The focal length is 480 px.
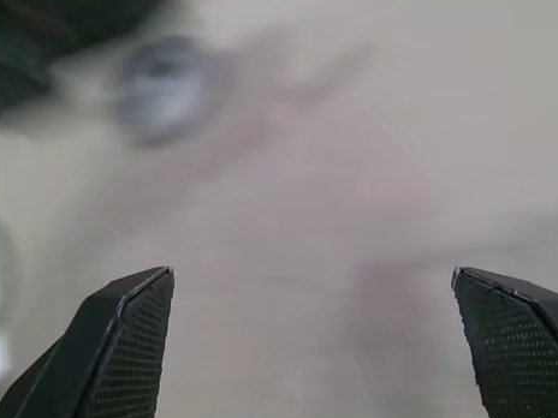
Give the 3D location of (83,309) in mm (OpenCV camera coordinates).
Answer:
(-31, 16, 73)

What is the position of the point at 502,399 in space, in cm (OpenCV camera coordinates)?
(4.0, 3.4, 8.1)

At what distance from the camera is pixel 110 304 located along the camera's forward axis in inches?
2.91

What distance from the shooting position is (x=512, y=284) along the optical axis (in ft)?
0.280

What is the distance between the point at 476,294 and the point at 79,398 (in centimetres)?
7.4

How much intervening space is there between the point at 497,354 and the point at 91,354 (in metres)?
0.069

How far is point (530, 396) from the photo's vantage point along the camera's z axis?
7.2cm

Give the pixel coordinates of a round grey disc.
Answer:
[167,81]

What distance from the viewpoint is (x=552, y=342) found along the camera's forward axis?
68mm

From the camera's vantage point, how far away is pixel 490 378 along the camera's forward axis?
8.6cm

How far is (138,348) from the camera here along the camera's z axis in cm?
7.7

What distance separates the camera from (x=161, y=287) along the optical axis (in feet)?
0.306

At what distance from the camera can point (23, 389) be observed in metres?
0.060
